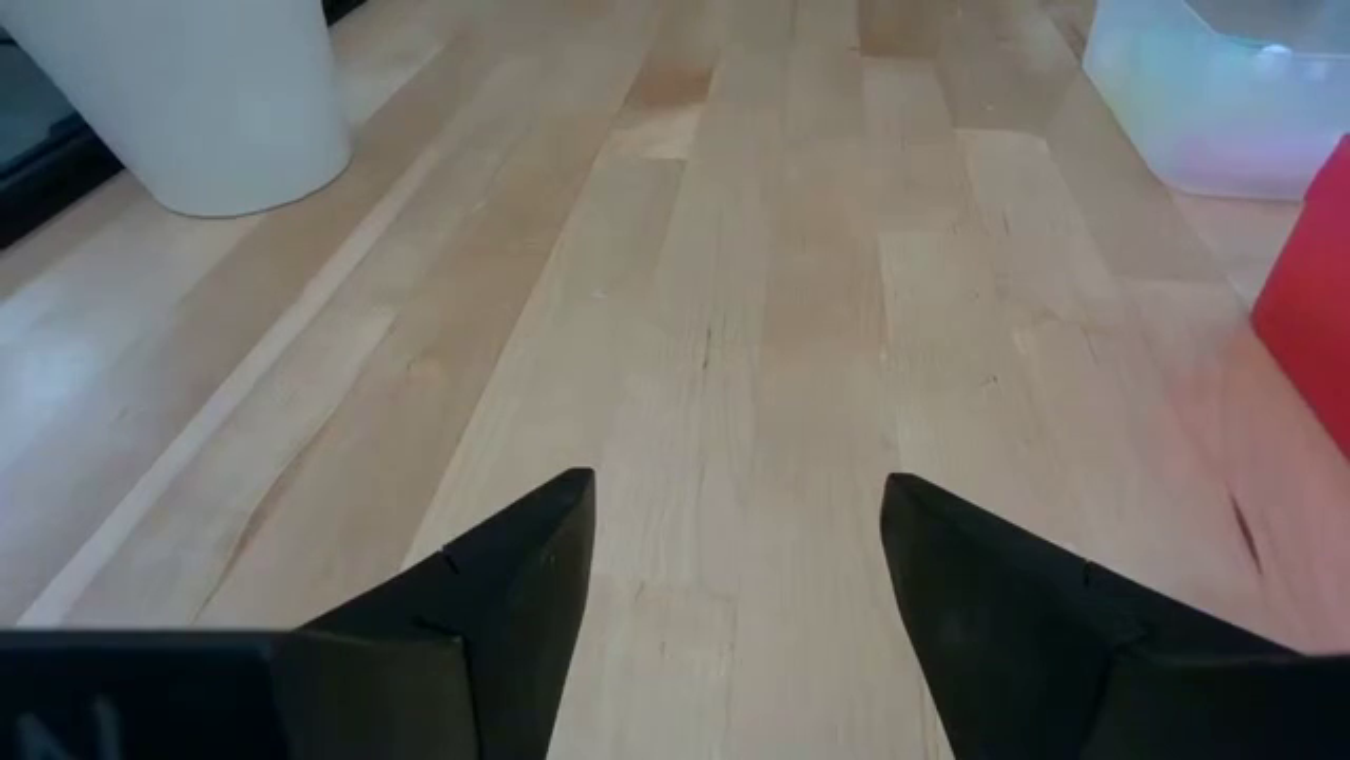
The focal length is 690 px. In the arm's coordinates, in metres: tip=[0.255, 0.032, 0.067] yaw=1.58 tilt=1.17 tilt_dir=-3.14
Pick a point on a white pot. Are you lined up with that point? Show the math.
White pot: at (195, 77)
Spot straight below the gripper: (722, 708)
Error right in the image: about -0.206 m
Error up in the image: about 0.217 m
Image right, in the arm's axes = (cos(yaw), sin(yaw)) = (cos(1.58), sin(1.58)) = (-0.009, 1.000)
Image up, in the arm's axes = (-sin(yaw), cos(yaw)) = (-1.000, -0.009)
Move = error right * image right + error up * image up = -0.206 * (-0.009, 1.000) + 0.217 * (-1.000, -0.009) = (-0.215, -0.208) m
New position = tip + move = (0.255, 0.032) + (-0.215, -0.208) = (0.040, -0.176) m
Length of the move = sqrt((-0.215)^2 + (-0.208)^2) = 0.299 m
Lined up (within 0.02 m)? 0.299 >= 0.02, so no
